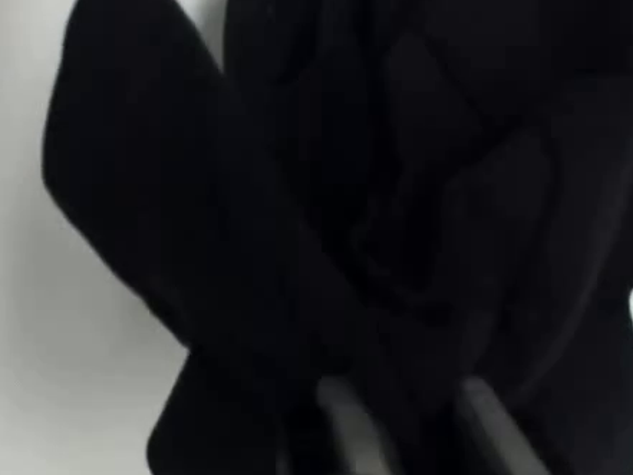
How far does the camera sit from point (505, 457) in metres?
0.145

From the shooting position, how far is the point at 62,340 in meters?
0.479

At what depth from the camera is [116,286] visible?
0.475 meters

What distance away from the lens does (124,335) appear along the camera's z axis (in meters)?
0.479
